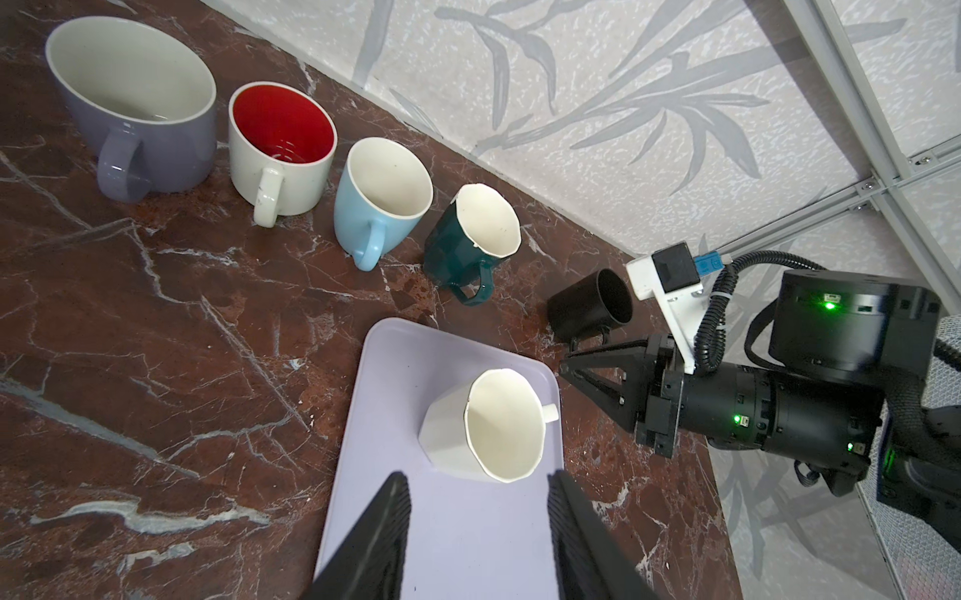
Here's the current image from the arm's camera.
> Determine how far the end effector tips are from the white mug seen at (484,426). [inches] Number only.
9.5
> For alignment with the lilac tray seen at (396,374), is a left correction of the hand required? Answer yes or no.
Yes.
> How much reach is still needed along the approach axis to get level with the lilac tray seen at (396,374) (inches)? Number only.
8.8
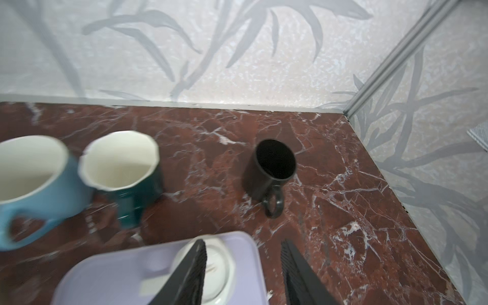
> Determine how far the end effector tips are from the white mug seen at (219,269). [inches] Number only.
4.3
> For alignment with the teal mug seen at (137,185), is a left correction of the hand required? Answer yes or no.
Yes.
> How much reach is still needed along the approach axis to get level with the teal mug seen at (137,185) (inches)? Number only.
4.4
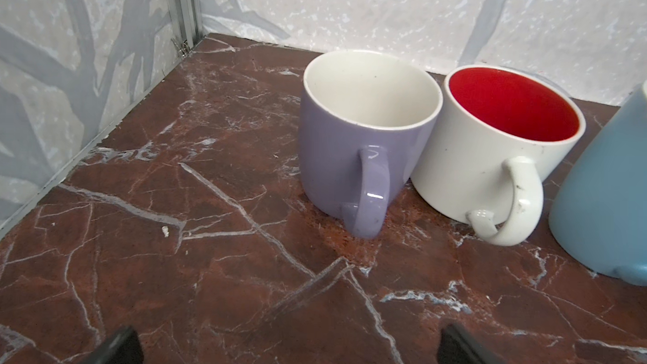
> Determine how far the end effector tips are from the light blue mug seen at (636,187). [inches] Number only.
8.3
> For alignment with the red-lined mug seen at (503,146), is a left correction of the hand required? Answer yes or no.
No.
> How much reach is still needed along the approach axis to get level with the lilac mug seen at (357,132) (inches)? Number only.
3.7
